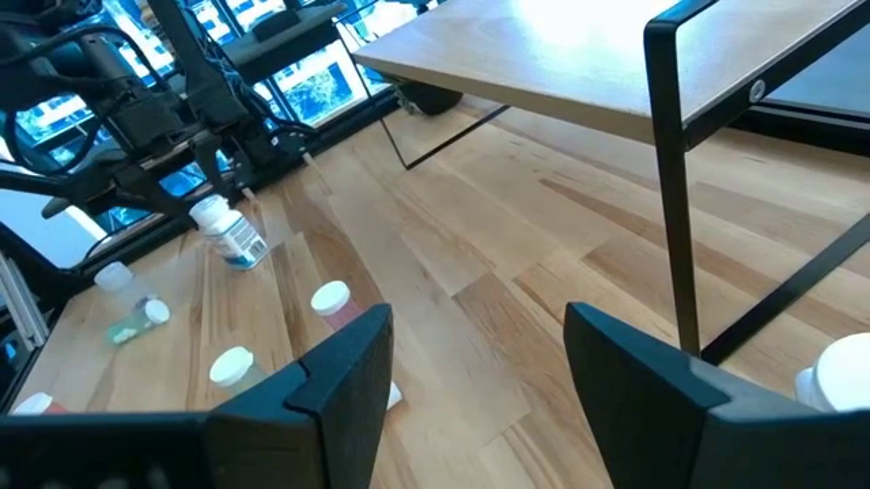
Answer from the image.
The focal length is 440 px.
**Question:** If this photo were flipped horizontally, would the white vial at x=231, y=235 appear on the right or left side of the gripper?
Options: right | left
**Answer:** right

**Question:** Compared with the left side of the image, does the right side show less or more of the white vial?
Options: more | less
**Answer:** less

